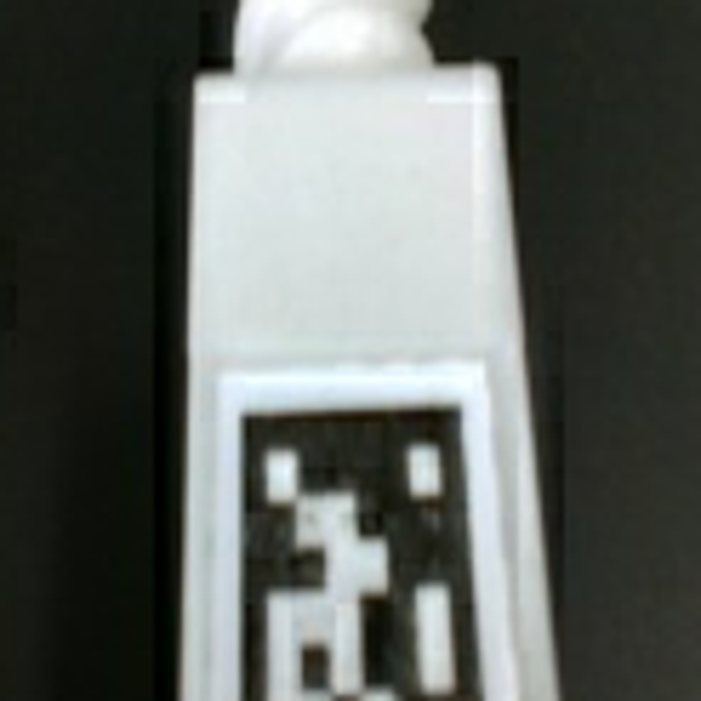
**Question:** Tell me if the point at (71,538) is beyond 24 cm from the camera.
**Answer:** no

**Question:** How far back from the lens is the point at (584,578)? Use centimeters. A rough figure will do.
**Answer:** 11 cm

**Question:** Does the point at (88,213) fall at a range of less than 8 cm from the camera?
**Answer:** no

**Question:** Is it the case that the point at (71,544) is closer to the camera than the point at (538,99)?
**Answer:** yes

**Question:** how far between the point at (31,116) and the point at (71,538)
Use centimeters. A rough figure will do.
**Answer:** 4 cm

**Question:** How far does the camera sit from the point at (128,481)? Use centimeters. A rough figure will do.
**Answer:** 11 cm

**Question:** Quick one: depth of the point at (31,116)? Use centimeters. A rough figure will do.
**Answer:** 13 cm

